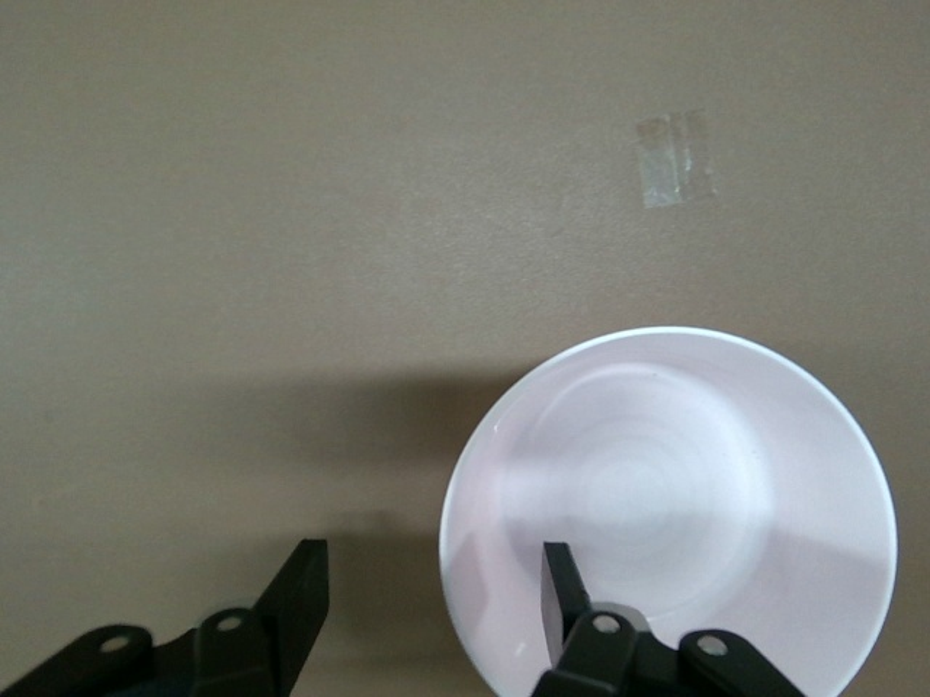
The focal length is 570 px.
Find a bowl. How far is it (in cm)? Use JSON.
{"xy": [667, 494], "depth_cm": 19.1}
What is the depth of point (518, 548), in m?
0.19
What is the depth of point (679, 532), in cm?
19.2
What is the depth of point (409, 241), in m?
0.19
